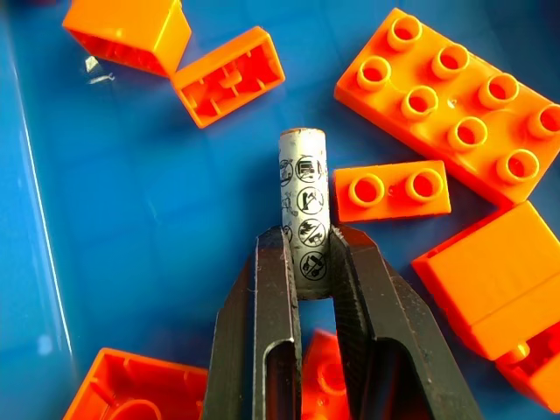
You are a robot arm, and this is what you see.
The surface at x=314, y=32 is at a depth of 4in.
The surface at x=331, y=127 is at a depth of 4in.
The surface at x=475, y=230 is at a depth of 4in.
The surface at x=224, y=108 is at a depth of 4in.
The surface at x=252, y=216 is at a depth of 4in.
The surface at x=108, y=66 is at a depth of 4in.
